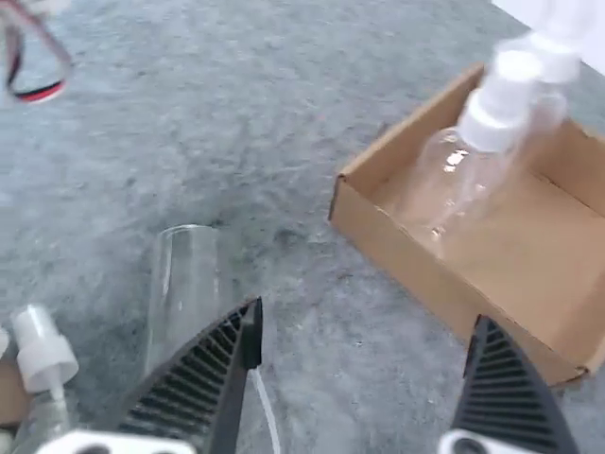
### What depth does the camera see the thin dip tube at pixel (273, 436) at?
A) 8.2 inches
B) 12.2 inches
A

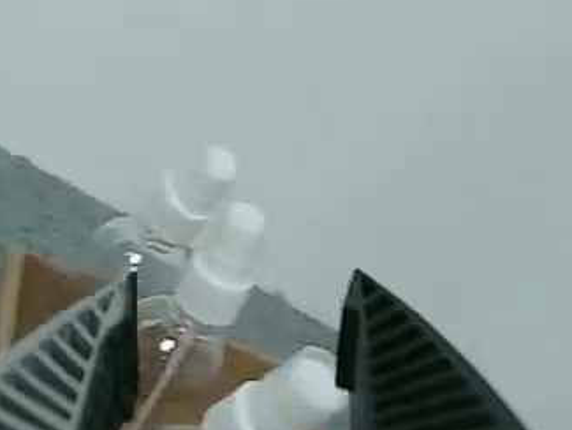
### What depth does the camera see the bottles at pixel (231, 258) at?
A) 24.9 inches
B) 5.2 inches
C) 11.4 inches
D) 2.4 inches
C

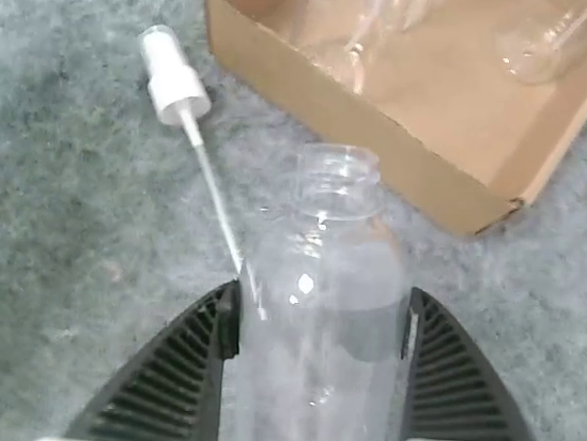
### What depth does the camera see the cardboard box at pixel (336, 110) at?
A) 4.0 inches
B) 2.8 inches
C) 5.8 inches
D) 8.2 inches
D

